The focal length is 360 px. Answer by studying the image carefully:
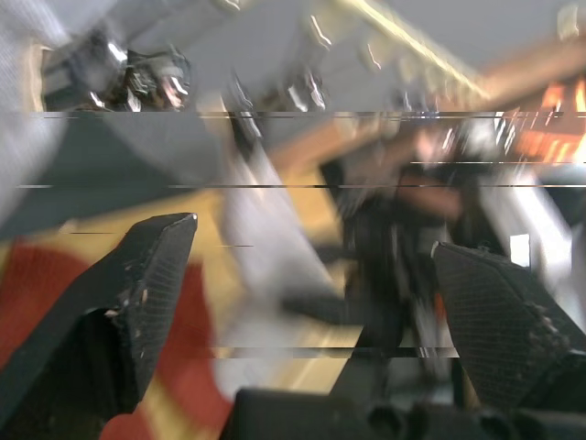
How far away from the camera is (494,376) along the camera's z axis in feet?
0.25

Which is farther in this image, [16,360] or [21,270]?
[21,270]

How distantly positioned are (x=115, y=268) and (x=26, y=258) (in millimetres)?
231

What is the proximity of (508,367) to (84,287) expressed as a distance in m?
0.08

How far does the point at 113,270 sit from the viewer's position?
0.216ft

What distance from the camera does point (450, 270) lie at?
0.10m

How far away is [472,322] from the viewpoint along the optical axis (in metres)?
0.08

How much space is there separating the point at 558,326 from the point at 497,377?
1.9 cm

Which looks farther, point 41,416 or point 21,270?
point 21,270

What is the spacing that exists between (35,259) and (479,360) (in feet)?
0.90

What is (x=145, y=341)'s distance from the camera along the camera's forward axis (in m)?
0.07

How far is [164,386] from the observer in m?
0.28

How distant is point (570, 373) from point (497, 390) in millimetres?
19

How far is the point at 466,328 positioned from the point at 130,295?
76 millimetres

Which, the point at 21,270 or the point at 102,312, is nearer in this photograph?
the point at 102,312

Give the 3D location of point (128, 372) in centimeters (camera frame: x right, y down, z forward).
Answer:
(-2.9, 2.7, 6.4)

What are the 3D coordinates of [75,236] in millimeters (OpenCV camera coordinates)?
(-165, 11, 274)

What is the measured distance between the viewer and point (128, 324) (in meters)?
0.06

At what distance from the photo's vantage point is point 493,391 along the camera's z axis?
77mm

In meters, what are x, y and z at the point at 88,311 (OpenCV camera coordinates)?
(-0.033, 0.014, 0.058)

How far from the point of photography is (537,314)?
64 millimetres
